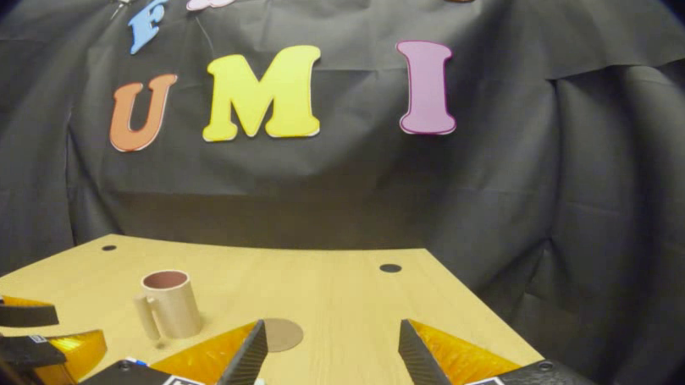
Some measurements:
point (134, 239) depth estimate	77.4 cm
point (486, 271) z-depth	71.6 cm
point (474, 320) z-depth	38.6 cm
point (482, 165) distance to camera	70.2 cm
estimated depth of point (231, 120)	76.3 cm
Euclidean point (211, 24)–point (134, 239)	96.0 cm
